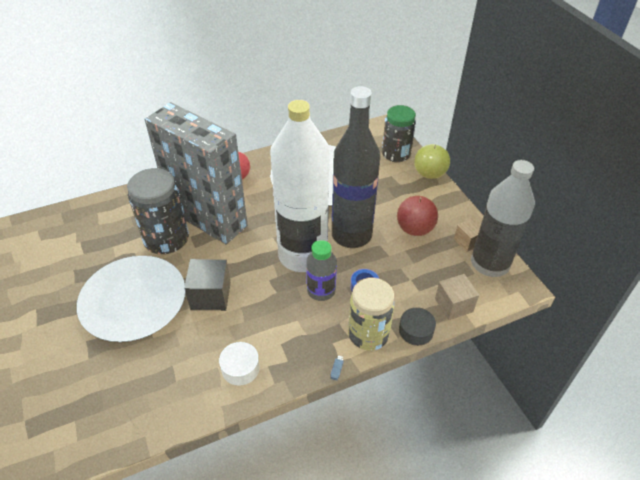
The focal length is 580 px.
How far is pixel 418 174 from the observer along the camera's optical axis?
1.179 m

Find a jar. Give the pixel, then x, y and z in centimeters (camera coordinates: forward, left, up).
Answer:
(371, 314), at (82.9, -7.3, -10.6)

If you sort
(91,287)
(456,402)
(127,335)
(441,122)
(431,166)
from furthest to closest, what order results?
(441,122) > (456,402) > (431,166) > (91,287) > (127,335)

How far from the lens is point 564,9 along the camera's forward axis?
100.4cm

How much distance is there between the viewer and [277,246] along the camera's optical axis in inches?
41.20

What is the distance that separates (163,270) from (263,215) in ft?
0.712

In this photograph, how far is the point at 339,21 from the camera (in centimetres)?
296.5

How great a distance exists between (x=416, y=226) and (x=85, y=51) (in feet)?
7.647

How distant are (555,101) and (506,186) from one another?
12.40 inches

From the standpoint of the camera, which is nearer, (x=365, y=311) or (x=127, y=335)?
(x=365, y=311)

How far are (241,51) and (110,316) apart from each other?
209.3 cm

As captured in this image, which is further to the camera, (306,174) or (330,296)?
(330,296)

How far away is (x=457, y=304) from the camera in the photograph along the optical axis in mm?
913

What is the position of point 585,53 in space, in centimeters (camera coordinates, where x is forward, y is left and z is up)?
(99.0, -45.3, 31.8)

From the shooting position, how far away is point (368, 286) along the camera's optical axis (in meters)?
0.849

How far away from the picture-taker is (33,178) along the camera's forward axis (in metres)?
2.155

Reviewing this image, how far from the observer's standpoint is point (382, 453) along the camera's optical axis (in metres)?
1.466

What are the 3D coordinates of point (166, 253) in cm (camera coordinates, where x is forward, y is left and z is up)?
(102.4, 27.1, -2.4)
